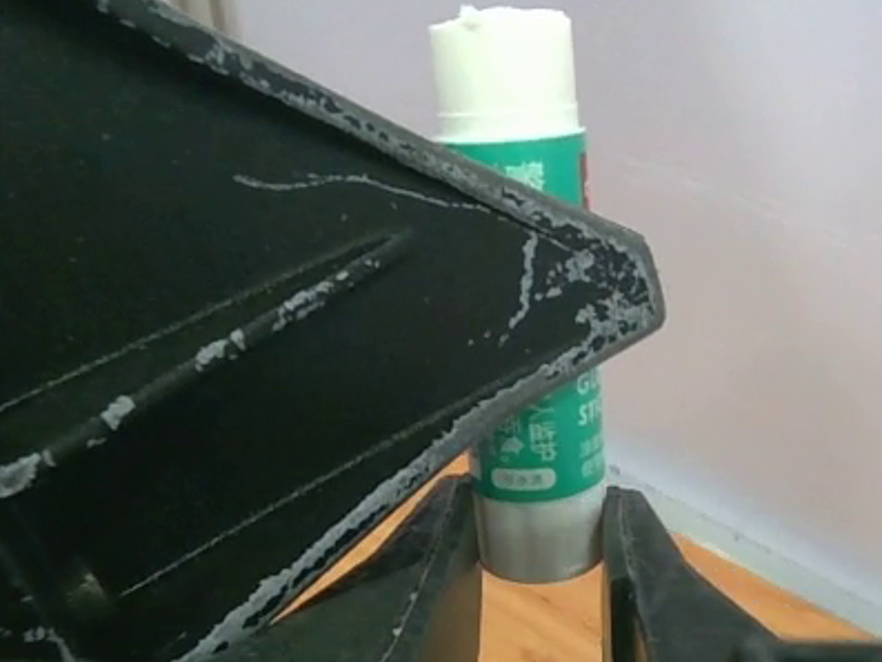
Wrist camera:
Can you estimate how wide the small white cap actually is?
1.7 cm.
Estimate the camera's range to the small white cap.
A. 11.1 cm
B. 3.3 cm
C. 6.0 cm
A. 11.1 cm
